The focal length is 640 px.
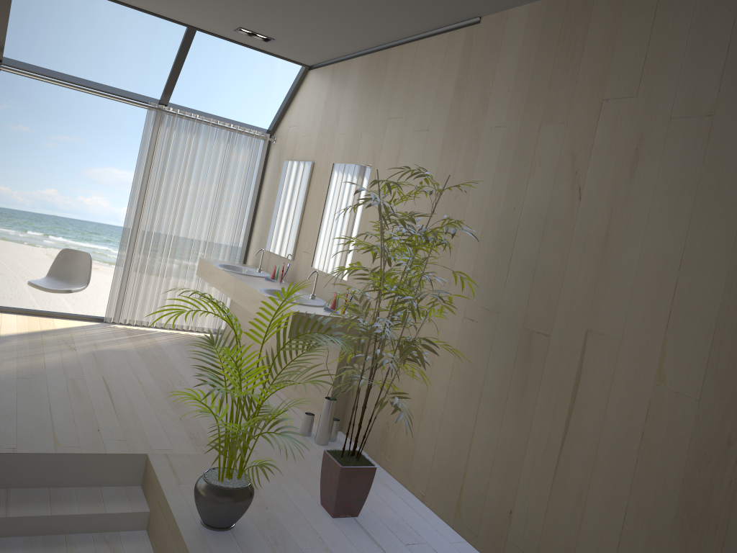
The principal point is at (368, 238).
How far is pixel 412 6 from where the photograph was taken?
3.85 meters

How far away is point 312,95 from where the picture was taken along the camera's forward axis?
581 centimetres

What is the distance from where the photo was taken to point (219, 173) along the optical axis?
6223mm

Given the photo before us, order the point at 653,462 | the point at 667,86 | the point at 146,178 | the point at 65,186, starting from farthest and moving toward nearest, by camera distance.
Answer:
the point at 65,186
the point at 146,178
the point at 667,86
the point at 653,462

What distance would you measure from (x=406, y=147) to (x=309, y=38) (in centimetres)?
143

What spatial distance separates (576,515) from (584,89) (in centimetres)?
187

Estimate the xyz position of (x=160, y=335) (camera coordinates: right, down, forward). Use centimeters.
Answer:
(-194, 91, 595)

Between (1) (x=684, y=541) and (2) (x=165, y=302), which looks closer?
(1) (x=684, y=541)

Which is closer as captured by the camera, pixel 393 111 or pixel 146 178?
pixel 393 111

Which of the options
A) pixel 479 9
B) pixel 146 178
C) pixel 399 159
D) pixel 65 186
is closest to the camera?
pixel 479 9

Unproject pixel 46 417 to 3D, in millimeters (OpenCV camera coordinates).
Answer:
(-1777, 991, 3516)

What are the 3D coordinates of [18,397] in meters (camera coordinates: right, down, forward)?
(-2.04, 0.93, 3.72)

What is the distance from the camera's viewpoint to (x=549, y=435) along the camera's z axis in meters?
2.79

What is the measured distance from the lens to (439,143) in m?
3.92

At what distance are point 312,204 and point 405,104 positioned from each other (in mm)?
1412

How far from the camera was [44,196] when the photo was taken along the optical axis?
48.5ft

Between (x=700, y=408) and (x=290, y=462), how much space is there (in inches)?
87.6

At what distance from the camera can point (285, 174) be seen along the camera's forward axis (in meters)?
5.99

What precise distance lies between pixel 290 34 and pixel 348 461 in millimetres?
3363

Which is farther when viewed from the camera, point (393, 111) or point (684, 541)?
point (393, 111)

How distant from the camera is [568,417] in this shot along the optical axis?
272 cm

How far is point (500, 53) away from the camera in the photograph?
3.56 meters

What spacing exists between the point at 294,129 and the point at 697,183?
4.23 meters
